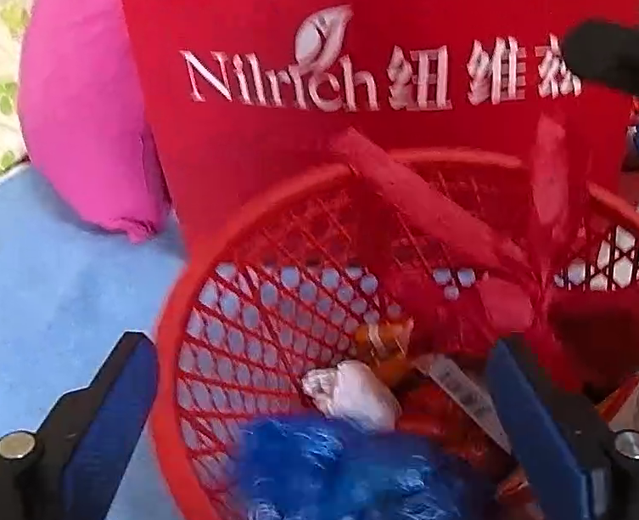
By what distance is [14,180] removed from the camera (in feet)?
2.186

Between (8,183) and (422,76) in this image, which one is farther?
(8,183)

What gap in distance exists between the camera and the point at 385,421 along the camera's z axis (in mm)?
241

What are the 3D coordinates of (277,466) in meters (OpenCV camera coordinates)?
(-0.014, 0.071, 0.169)

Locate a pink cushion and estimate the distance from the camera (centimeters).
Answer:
(75, 94), 45.3 centimeters

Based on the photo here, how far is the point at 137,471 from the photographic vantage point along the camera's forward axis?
290 mm

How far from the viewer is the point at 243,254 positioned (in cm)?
24.2

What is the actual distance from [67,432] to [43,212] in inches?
22.52

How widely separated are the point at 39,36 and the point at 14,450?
601mm

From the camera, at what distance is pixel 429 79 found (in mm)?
283

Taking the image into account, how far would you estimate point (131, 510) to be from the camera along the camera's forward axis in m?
0.268

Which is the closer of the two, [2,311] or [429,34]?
[429,34]

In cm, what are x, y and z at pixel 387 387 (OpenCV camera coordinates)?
(3.4, 6.6, 26.0)

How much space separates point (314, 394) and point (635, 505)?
217 millimetres

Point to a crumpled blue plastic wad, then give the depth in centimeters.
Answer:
(364, 504), 15.4 centimeters

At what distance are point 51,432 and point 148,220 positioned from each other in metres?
0.445

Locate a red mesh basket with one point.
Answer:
(235,315)

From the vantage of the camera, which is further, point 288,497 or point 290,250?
point 290,250

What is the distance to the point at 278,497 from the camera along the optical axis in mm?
159

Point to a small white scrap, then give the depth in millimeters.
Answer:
(350, 393), 248 millimeters

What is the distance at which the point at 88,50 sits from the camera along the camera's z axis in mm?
432
